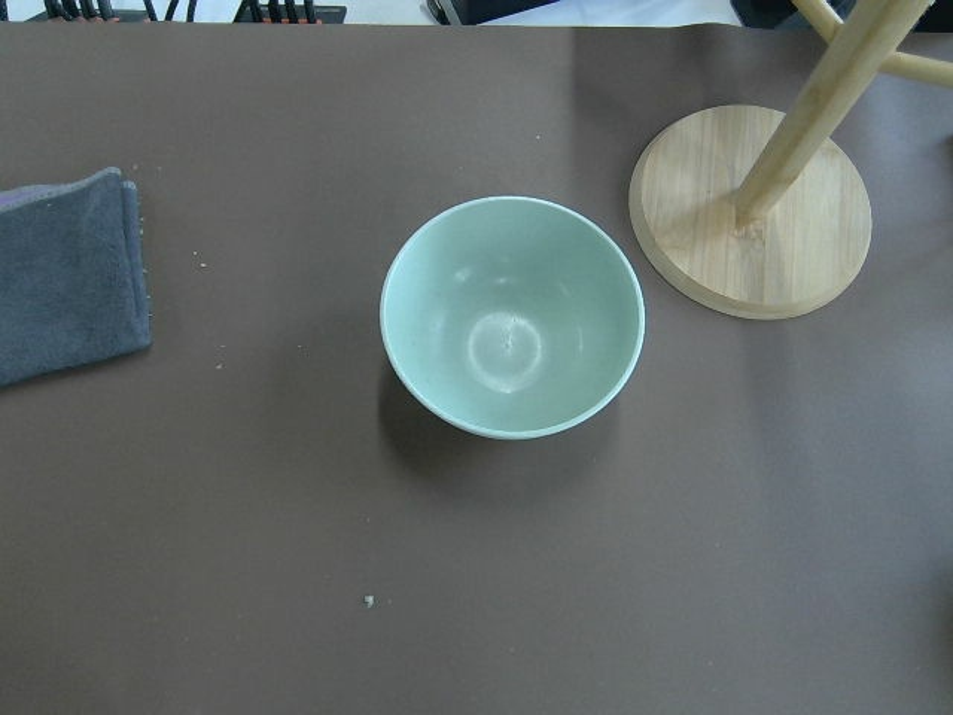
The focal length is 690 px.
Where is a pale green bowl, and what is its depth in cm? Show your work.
Pixel: (514, 312)
Endpoints: (422, 227), (602, 407)
Size in pixels = sqrt((602 - 422)**2 + (407 - 227)**2) = 255 px
Actual size ~ 13.2 cm
Depth = focal length * actual size / size in pixels = 690 * 13.2 / 255 = 35.7 cm
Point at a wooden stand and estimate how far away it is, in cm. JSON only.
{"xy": [749, 207], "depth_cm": 41.2}
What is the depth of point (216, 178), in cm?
44.0
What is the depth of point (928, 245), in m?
0.432
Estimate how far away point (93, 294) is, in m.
0.395
